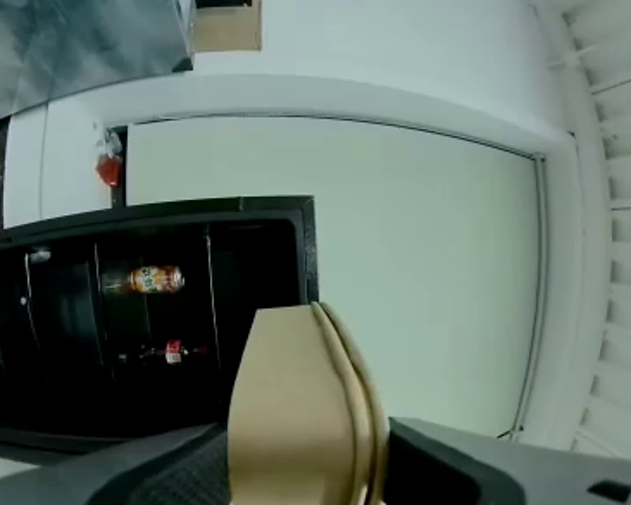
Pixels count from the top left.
[request] What distance separates the mini fridge @ <90, 323> from the camera, in centimeters? Round it. Spell it out.
[reply] Fifty-five centimetres.
[request] For this image, determine the depth of the point at <430, 92>. (Unit: centimeters) Round it. Spell it out.
[reply] Ninety-two centimetres.
[request] Looking at this photo, what's the depth of the point at <423, 155>, in centimeters? Round it. Spell it out.
[reply] One hundred seventeen centimetres.
[request] Distance from camera to the point at <518, 143>: does it exceed 63 centimetres? True or false?
[reply] True.
